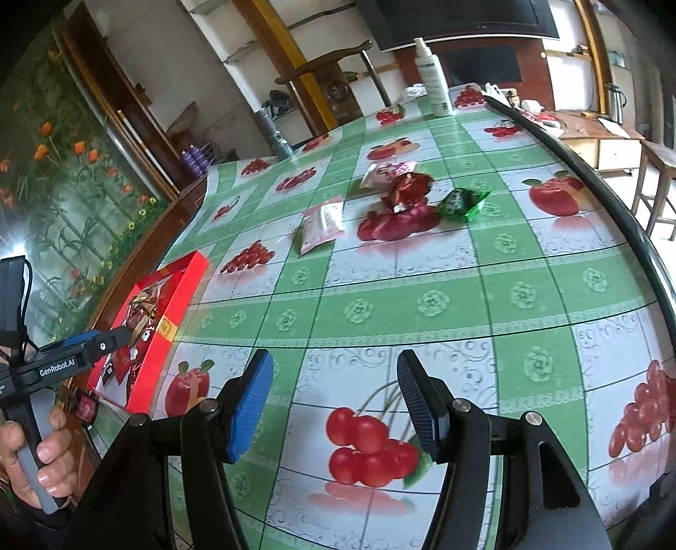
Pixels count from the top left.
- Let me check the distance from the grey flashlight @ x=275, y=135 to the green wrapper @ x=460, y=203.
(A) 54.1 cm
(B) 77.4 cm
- A
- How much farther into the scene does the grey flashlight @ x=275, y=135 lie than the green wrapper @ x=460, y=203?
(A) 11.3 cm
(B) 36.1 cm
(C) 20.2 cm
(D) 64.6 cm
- B
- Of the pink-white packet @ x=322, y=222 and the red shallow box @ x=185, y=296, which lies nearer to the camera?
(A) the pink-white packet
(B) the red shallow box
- A
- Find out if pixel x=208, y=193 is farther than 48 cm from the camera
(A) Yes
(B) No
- A
